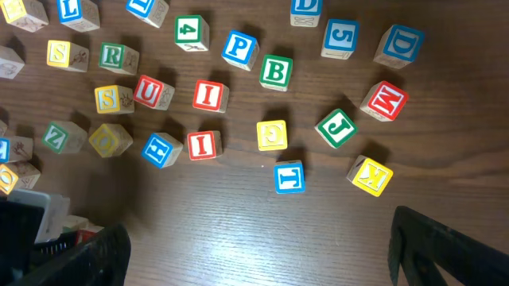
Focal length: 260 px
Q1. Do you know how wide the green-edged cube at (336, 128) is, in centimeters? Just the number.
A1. 3.1

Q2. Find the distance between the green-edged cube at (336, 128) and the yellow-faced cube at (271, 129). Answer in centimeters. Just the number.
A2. 6.6

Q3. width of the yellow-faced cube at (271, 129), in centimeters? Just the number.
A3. 2.9

